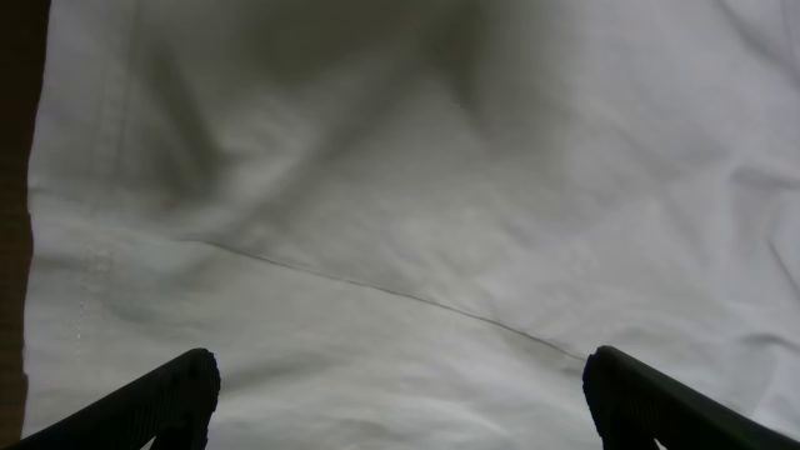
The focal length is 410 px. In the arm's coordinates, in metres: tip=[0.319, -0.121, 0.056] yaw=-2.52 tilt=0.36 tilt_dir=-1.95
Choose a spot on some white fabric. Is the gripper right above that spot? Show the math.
White fabric: pixel (326, 166)
Where the gripper would land: (347, 271)
Gap right in the image ≈ -0.006 m
Gap up in the image ≈ 0.040 m
Image right, in the arm's axes = (cos(yaw), sin(yaw)) = (cos(-2.52), sin(-2.52)) = (-0.813, -0.582)
Image up, in the arm's axes = (-sin(yaw), cos(yaw)) = (0.582, -0.813)
Move = gap right * image right + gap up * image up = -0.006 * (-0.813, -0.582) + 0.040 * (0.582, -0.813) = (0.028, -0.029) m
Target = tip + move = (0.319, -0.121) + (0.028, -0.029) = (0.347, -0.150) m
Length of the move = sqrt(0.028^2 + (-0.029)^2) = 0.040 m
Lined up (within 0.02 m)? 0.040 >= 0.02, so no
